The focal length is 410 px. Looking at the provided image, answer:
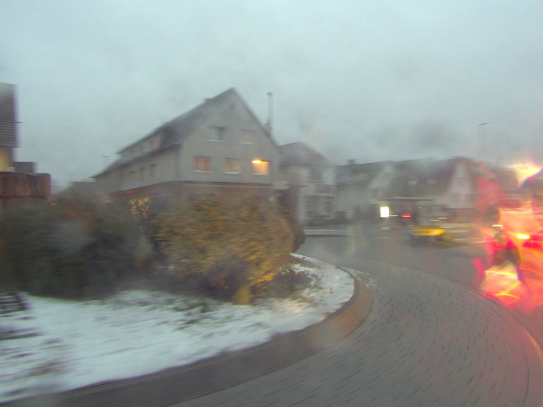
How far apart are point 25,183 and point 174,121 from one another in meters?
34.7

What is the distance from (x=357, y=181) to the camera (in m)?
53.7

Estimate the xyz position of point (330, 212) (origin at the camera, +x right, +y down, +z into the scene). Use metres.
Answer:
(6.65, 0.95, 46.99)

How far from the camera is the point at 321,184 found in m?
45.9

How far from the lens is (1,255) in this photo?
554 cm

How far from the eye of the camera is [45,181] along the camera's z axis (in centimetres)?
848

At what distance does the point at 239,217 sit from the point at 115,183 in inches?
2012

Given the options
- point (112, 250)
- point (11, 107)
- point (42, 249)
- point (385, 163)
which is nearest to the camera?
point (42, 249)

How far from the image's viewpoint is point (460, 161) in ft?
218

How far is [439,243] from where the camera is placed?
1951 centimetres

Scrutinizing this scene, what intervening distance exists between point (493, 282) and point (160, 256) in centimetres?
699

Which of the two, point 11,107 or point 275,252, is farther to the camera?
point 11,107

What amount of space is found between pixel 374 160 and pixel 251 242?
173ft

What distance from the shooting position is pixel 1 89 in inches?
1313

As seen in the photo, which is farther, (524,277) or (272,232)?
(524,277)

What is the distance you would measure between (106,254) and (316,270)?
4.14 m

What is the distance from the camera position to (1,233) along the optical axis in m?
5.49

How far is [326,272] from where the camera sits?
8.20 meters

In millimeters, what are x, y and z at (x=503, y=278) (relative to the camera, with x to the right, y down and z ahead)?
(5258, 1627, 9518)

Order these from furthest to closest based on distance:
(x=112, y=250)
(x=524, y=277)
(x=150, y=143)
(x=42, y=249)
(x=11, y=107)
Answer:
(x=150, y=143), (x=11, y=107), (x=524, y=277), (x=112, y=250), (x=42, y=249)

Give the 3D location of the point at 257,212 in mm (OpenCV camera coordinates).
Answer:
(-205, 128, 5983)

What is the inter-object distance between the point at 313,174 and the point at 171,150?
15.9 metres

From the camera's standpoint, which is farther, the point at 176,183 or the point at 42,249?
the point at 176,183
